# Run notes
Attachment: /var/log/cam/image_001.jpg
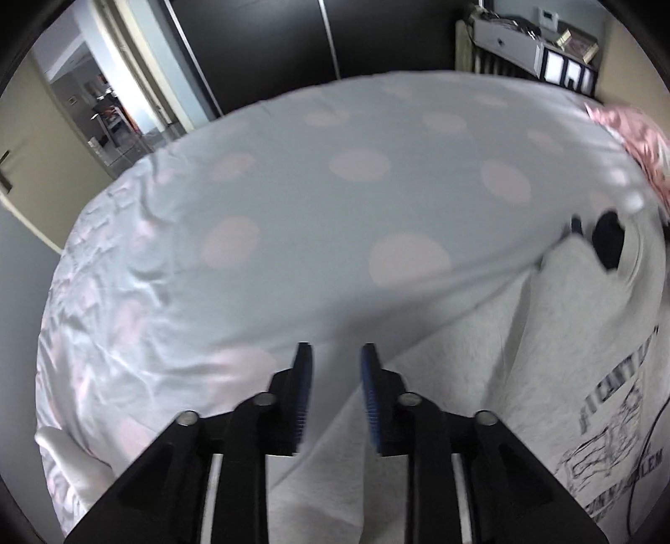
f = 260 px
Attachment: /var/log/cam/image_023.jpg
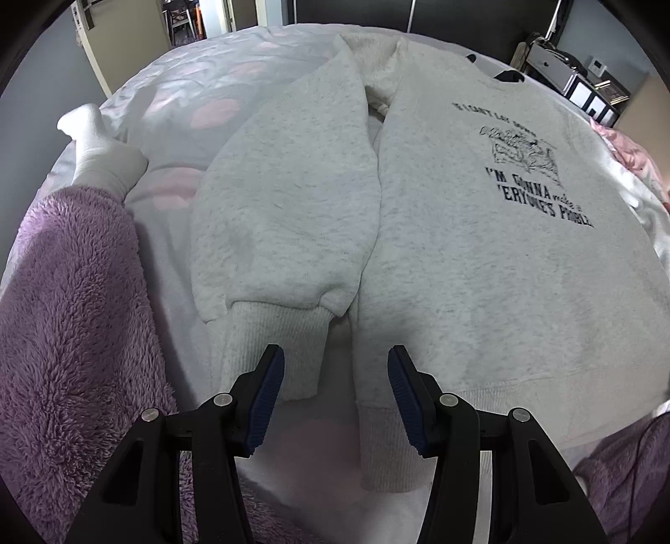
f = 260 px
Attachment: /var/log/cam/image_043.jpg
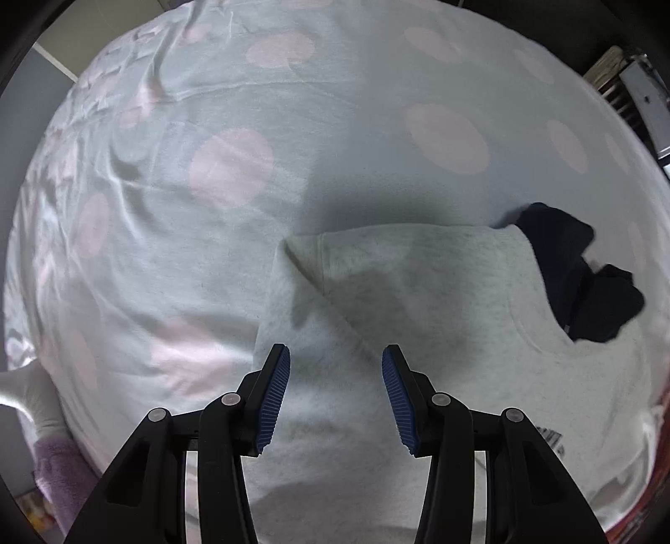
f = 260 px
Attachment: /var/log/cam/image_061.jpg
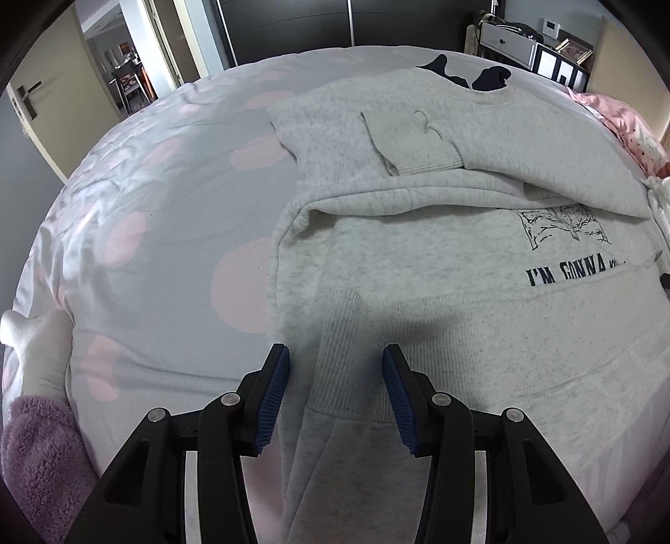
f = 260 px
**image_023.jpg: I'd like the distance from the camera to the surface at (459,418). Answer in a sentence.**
From where the picture was taken, the surface at (459,418) is about 6.6 centimeters away.

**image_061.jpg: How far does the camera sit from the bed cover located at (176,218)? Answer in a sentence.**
Relative to the camera, the bed cover located at (176,218) sits at a depth of 20.9 centimeters.

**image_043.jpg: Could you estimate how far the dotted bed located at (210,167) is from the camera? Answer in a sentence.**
The camera depth at the dotted bed located at (210,167) is 16.9 centimeters.

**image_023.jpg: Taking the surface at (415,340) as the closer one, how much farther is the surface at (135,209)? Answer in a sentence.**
Behind the surface at (415,340), at a greater camera distance, sits the surface at (135,209), by 5.0 centimeters.

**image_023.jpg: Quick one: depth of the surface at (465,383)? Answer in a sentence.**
The camera sees the surface at (465,383) at a depth of 14.3 centimeters.

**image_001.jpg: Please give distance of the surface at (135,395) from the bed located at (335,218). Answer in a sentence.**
Taking depth into account, the surface at (135,395) and the bed located at (335,218) are 29.8 centimeters apart.

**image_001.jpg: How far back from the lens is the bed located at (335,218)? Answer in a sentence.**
The camera sees the bed located at (335,218) at a depth of 25.6 centimeters.

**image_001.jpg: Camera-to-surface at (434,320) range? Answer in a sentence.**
The distance from the camera to the surface at (434,320) comes out to 19.3 centimeters.

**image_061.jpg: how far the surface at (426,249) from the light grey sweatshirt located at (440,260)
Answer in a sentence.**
A string stretched from the surface at (426,249) to the light grey sweatshirt located at (440,260) would measure 1.2 centimeters.

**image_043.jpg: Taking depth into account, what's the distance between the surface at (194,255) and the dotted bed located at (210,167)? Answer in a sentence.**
Going straight from the surface at (194,255) to the dotted bed located at (210,167) covers 7.0 centimeters.

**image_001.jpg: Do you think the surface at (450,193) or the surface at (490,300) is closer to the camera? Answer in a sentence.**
Of the surface at (450,193) and the surface at (490,300), the one in front from the camera's view is the surface at (490,300).

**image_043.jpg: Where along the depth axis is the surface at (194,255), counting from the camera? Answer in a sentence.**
The distance between the lens and the surface at (194,255) is 16.6 centimeters.

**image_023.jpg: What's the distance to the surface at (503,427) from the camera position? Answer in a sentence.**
The distance from the camera to the surface at (503,427) comes out to 6.4 centimeters.

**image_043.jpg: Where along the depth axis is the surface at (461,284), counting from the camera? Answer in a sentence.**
Relative to the camera, the surface at (461,284) sits at a depth of 15.5 centimeters.

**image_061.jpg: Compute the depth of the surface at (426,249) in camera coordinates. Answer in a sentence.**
The surface at (426,249) lies at roughly 15.7 centimeters from the camera.

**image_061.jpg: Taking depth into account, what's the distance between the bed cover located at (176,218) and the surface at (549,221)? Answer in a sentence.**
The surface at (549,221) lies at a distance from the bed cover located at (176,218) of about 33.7 centimeters.

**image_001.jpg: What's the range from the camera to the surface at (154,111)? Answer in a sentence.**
The surface at (154,111) has a depth from the camera of 165.5 centimeters.

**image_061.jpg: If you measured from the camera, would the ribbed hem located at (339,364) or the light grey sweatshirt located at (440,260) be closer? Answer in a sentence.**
Of the ribbed hem located at (339,364) and the light grey sweatshirt located at (440,260), nearest the camera position is the ribbed hem.

